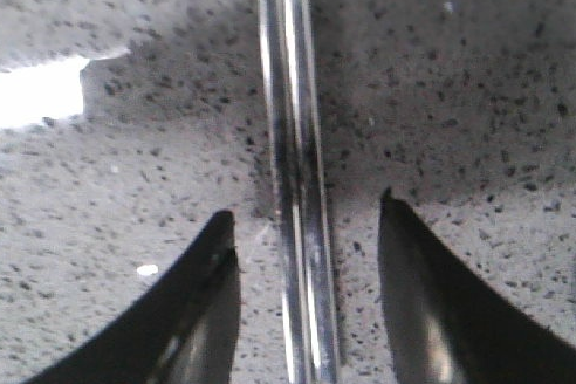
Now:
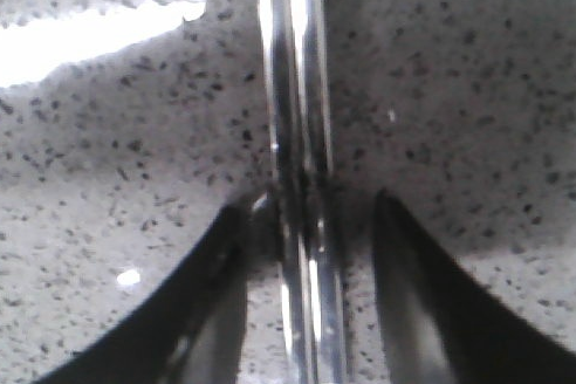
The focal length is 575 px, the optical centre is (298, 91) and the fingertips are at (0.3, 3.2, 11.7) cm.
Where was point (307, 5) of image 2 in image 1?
[298, 30]
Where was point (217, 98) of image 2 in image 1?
[225, 110]
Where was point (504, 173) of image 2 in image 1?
[468, 169]
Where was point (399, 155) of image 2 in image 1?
[379, 154]
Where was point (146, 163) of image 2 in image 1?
[165, 166]
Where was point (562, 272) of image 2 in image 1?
[525, 255]
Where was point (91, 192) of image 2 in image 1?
[118, 193]
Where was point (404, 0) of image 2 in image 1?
[378, 25]
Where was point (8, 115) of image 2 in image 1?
[51, 128]
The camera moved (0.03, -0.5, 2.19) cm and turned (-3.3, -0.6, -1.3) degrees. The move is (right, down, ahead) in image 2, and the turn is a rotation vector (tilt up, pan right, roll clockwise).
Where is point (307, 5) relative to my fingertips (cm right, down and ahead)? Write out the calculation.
Match in image 1: (298, 30)
Lens distortion: small
Corrected for the turn = (298, 30) rotated by (3.3, 0.6, 1.3) degrees = (306, -4)
Shift in y = -4 − 5 = -9 px, too small to triangulate
Depth ≈ 10.2 cm
Right of the camera = (x − centre x) × depth ÷ focal length = (307 − 298) × 10.2 ÷ 575 = 0.2 cm
Down from the camera = (y − centre y) × depth ÷ focal length = (5 − 91) × 10.2 ÷ 575 = -1.5 cm
Offset = (right, down, depth) − fingertips = (0.2, -1.5, 10.2) − (0.3, 3.2, 11.7) = (-0.1, -4.7, -1.5) cm
Would the fingertips close on that exact spot? no
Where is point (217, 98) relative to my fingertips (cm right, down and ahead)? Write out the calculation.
Match in image 1: (225, 110)
Lens distortion: small
Corrected for the turn = (225, 110) rotated by (3.3, 0.6, 1.3) degrees = (231, 75)
Shift in y = 75 − 98 = -23 px
Pixels from centre = 75 − 91 = -16 px
Depth = (focal length × move down − pixels from centre × move ahead) ÷ shift = (575 × (-0.5) − (-16) × 2.19) ÷ (-23) = (-287.5 − (-35.04)) ÷ (-23) = -252.46 ÷ (-23) = 11.0 cm
Right of the camera = (x − centre x) × depth ÷ focal length = (217 − 298) × 11.0 ÷ 575 = -1.5 cm
Down from the camera = (y − centre y) × depth ÷ focal length = (98 − 91) × 11.0 ÷ 575 = 0.1 cm
Offset = (right, down, depth) − fingertips = (-1.5, 0.1, 11.0) − (0.3, 3.2, 11.7) = (-1.8, -3.1, -0.7) cm
Would the fingertips close on that exact spot? no
